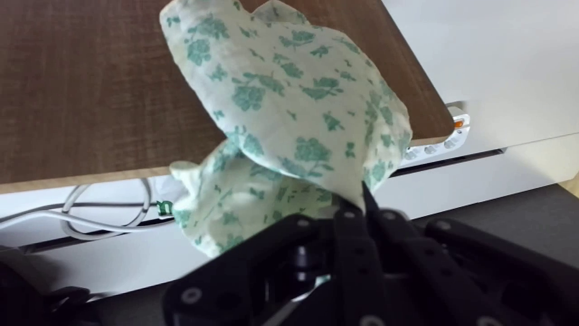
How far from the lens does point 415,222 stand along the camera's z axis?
821 mm

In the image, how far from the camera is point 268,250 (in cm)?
10.4

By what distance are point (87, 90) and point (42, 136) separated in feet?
0.134

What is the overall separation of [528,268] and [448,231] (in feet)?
0.082

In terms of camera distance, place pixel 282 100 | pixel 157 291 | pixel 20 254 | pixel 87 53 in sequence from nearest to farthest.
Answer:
pixel 282 100 → pixel 87 53 → pixel 20 254 → pixel 157 291

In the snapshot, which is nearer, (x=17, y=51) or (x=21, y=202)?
(x=17, y=51)

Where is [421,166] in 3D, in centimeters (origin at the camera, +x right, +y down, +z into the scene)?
(27.5, 0.6, 70.0)

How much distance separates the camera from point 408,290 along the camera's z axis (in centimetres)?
9.1

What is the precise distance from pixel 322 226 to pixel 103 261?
0.586m

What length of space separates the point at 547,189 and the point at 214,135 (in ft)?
3.451

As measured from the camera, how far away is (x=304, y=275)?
0.406 ft

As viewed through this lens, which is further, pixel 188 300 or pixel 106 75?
pixel 106 75

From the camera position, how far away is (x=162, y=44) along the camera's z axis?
0.816 ft

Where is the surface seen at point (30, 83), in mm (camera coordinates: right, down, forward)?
(-164, -51, 209)

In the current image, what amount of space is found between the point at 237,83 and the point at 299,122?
0.110 ft

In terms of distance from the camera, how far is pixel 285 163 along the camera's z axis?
14.1 centimetres

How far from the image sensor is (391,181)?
2.271 ft

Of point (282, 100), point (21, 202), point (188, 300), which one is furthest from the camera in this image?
point (21, 202)

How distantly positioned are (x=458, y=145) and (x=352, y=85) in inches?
21.55

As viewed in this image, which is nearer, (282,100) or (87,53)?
(282,100)

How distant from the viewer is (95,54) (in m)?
0.231

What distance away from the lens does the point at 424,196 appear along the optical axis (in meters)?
0.767

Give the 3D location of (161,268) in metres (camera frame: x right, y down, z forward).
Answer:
(-0.250, 0.202, 0.640)
